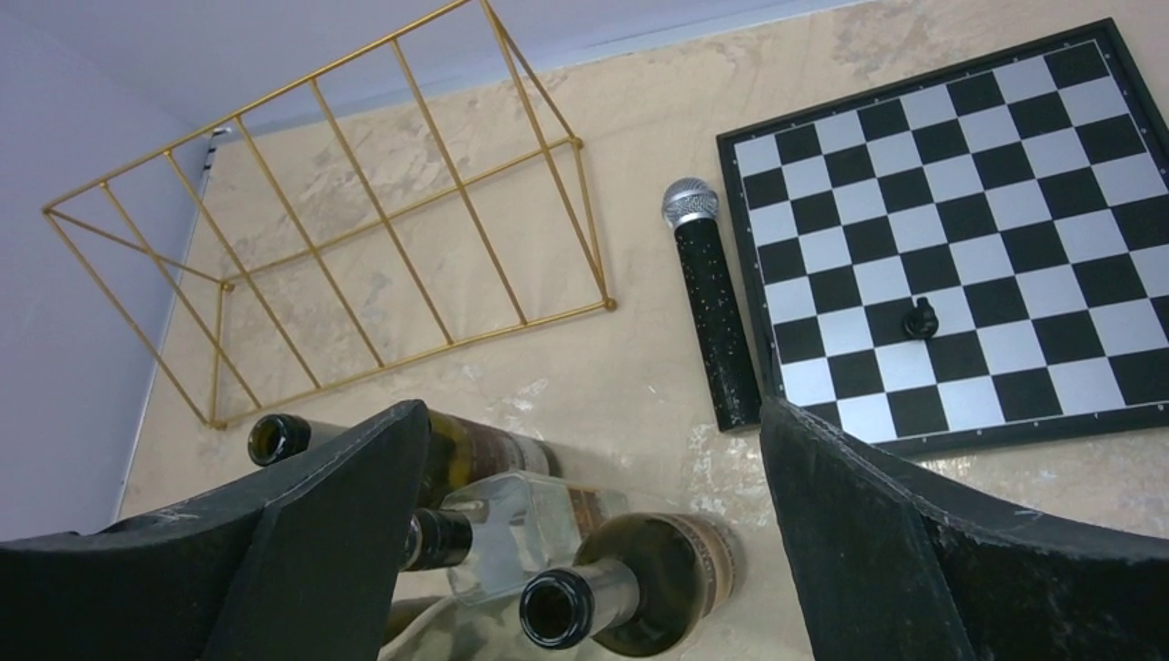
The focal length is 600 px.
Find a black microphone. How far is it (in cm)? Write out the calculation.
Location: (692, 200)
Edges: (684, 179), (738, 427)
Size in the image = √((738 − 684)² + (427 − 179)²) = 254 px
Physical size ≈ 22.1 cm
Distance from the camera = focal length × physical size / size in the image = 600 × 22.1 / 254 = 52.2 cm
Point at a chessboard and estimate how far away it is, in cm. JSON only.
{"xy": [960, 189], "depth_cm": 47.2}
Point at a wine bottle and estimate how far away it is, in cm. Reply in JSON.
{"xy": [647, 581], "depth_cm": 29.9}
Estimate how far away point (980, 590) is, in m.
0.063
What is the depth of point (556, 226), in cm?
62.4
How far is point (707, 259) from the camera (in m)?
0.514
